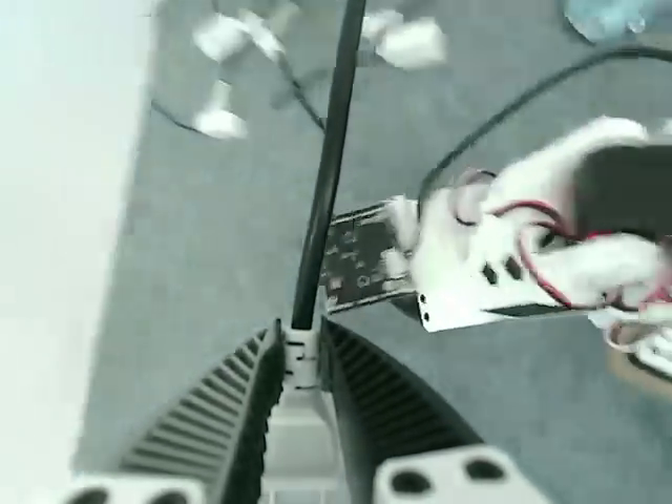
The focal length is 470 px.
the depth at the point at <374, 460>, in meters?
0.080 meters.
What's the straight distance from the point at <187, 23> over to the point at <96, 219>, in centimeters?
26.2 centimeters.
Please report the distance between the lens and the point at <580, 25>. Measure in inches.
13.1 inches.
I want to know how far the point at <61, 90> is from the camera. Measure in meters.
0.478 meters.
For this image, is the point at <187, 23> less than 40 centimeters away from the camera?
Nope.
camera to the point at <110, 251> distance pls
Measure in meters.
0.517 meters.
